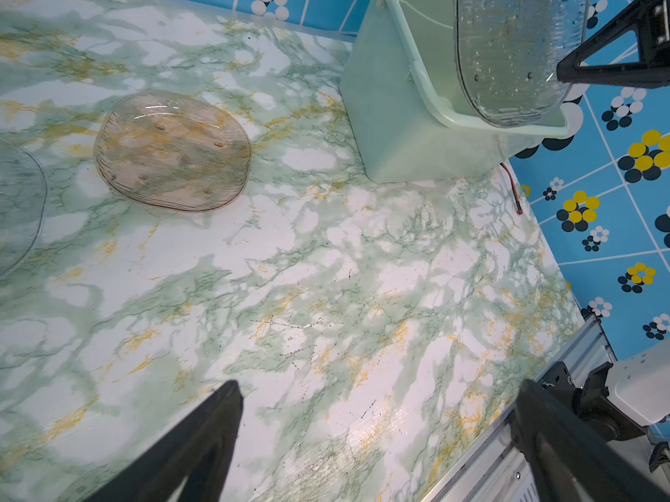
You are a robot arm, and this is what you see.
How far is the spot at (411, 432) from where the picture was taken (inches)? 14.9in.
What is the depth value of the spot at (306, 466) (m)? 0.326m.
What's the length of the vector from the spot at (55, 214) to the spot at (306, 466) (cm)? 34.8cm.
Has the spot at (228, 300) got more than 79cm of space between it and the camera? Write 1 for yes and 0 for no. 0
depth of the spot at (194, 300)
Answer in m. 0.333m.
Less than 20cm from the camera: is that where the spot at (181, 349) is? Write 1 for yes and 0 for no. 0
